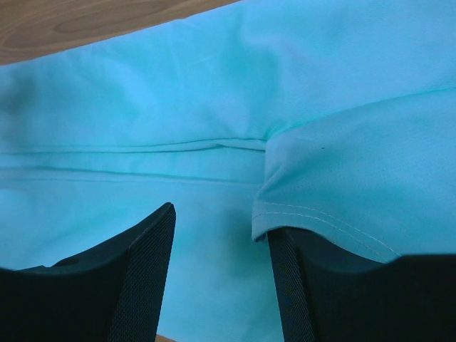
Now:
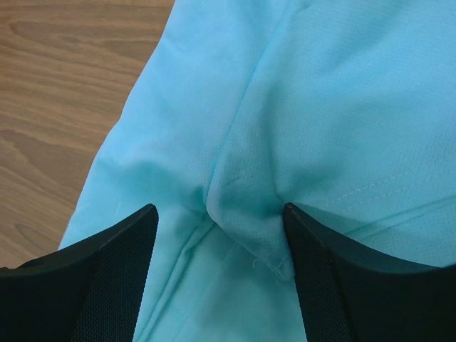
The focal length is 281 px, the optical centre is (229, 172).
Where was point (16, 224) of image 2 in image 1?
[58, 25]
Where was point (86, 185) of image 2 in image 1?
out of view
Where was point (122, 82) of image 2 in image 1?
out of view
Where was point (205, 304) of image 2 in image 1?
out of view
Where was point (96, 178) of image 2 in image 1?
out of view
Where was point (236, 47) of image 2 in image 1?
out of view
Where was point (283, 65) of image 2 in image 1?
out of view
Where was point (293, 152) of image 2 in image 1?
out of view
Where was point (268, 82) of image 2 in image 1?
out of view
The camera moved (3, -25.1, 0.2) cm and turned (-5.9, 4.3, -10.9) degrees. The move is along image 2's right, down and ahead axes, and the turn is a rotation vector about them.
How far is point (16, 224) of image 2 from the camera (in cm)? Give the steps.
Match in image 1: (58, 25)
Lens distortion: small
With the camera's turn undone = (58, 25) rotated by (5.9, -4.3, 10.9) degrees = (52, -59)
Disparity in y = -59 - 224 = -283 px
Pixels from centre = -59 - 172 = -231 px
Depth = (focal length × move down - pixels from centre × move ahead) / disparity = (281 × (-25.1) - (-231) × 0.2) / (-283) = (-7053.1 - (-46.2)) / (-283) = -7006.9 / (-283) = 24.8 cm
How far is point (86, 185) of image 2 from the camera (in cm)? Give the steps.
Match in image 1: out of view, so can't triangulate
Estimated depth ≈ 19.8 cm
